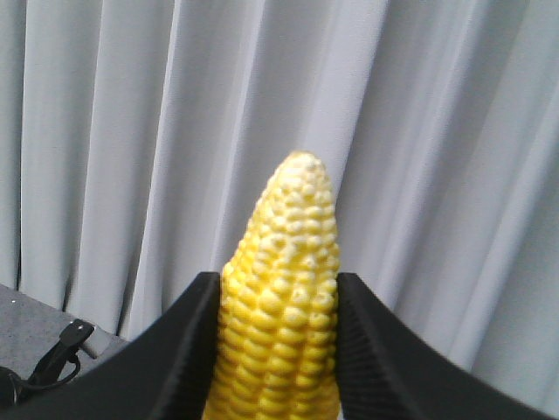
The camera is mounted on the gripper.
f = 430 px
Seen from the camera, point (x=273, y=236) lies at a depth of 11 centimetres.
The picture puts point (x=329, y=352) at a depth of 11 centimetres.
The actual distance between point (x=446, y=122) and point (x=338, y=358) is close to 56 centimetres.
The estimated depth of point (x=20, y=182) from the camera is 82 centimetres.
The vector from point (x=329, y=352) to point (x=273, y=236) has a length of 3 centimetres.
From the camera, point (x=446, y=122) is more distant than point (x=338, y=358) by 49 centimetres.
